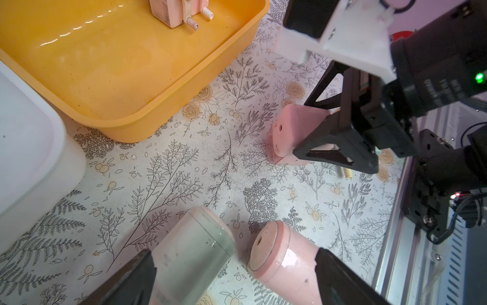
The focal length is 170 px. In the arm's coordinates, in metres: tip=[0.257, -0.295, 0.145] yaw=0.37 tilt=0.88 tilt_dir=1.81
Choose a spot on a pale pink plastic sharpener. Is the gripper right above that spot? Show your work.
Pale pink plastic sharpener: pixel (281, 265)
Where the gripper would land: (229, 247)
Gap right in the picture: about 0.042 m
Gap up in the picture: about -0.012 m
Picture right, in the arm's axes = (cos(yaw), sin(yaw)) = (cos(0.37), sin(0.37)) = (0.932, 0.362)
Picture up, in the arm's axes = (-sin(yaw), cos(yaw)) = (-0.362, 0.932)
Move = gap right * picture right + gap up * picture up = 0.042 * (0.932, 0.362) + (-0.012) * (-0.362, 0.932) = (0.043, 0.004) m
Goal = tip + move = (0.257, -0.295) + (0.043, 0.004) = (0.300, -0.291) m
Distance to move = sqrt(0.043^2 + 0.004^2) = 0.043 m
Lined up (within 0.02 m)? 0.043 >= 0.02, so no
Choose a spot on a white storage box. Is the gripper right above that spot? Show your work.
White storage box: pixel (43, 161)
Where the gripper would land: (229, 247)
Gap right in the picture: about -0.166 m
Gap up in the picture: about 0.065 m
Picture right, in the arm's axes = (cos(yaw), sin(yaw)) = (cos(0.37), sin(0.37)) = (0.932, 0.362)
Picture up, in the arm's axes = (-sin(yaw), cos(yaw)) = (-0.362, 0.932)
Move = gap right * picture right + gap up * picture up = -0.166 * (0.932, 0.362) + 0.065 * (-0.362, 0.932) = (-0.178, 0.000) m
Goal = tip + move = (0.257, -0.295) + (-0.178, 0.000) = (0.079, -0.295) m
Distance to move = sqrt((-0.178)^2 + 0.000^2) = 0.178 m
Lined up (within 0.02 m)? 0.178 >= 0.02, so no
